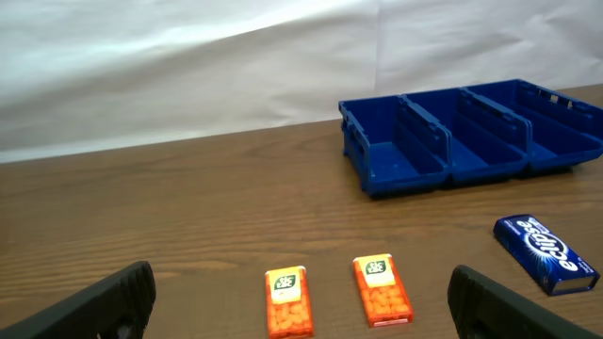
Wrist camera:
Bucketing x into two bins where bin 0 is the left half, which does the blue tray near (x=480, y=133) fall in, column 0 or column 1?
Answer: Column 1.
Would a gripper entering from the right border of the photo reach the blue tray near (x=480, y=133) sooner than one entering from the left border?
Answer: Yes.
